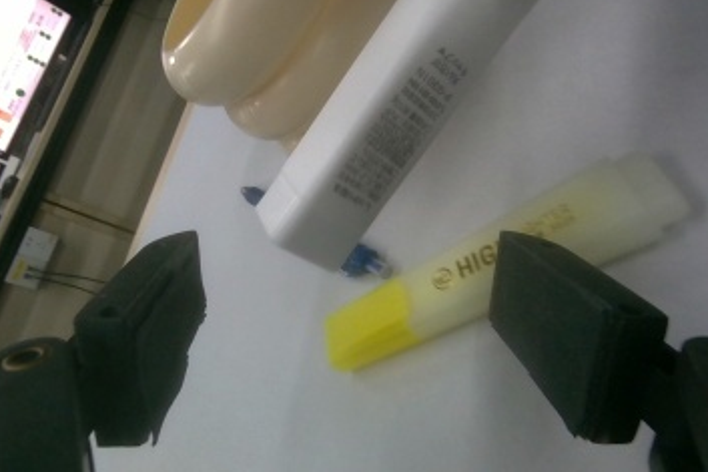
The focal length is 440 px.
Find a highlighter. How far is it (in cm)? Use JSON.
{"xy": [604, 213], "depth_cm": 11.3}
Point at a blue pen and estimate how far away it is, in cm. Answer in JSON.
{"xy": [366, 264], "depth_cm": 18.3}
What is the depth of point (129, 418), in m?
0.068
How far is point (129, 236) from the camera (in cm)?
152.0
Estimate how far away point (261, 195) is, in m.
0.268
